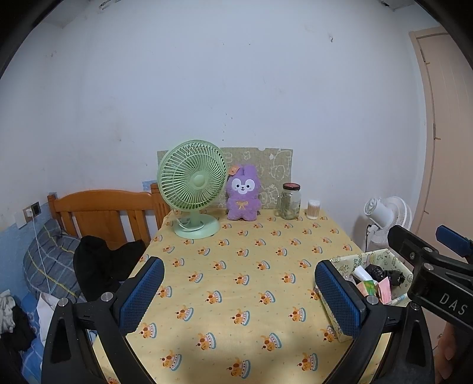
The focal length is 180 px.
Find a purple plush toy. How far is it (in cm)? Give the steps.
Pixel: (244, 185)
Edges: (243, 165), (244, 219)
Span in the image = sqrt((244 - 243)**2 + (219 - 165)**2) = 54 px
Physical span ~ 22.3 cm
Distance from the camera = focal length * physical span / span in the image = 180 * 22.3 / 54 = 74.3 cm
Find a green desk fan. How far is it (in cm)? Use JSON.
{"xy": [192, 169], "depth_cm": 48.8}
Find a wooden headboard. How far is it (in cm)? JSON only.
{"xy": [96, 209], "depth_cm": 76.9}
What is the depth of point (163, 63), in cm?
56.3
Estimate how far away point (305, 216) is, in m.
0.76
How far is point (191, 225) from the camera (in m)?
0.64
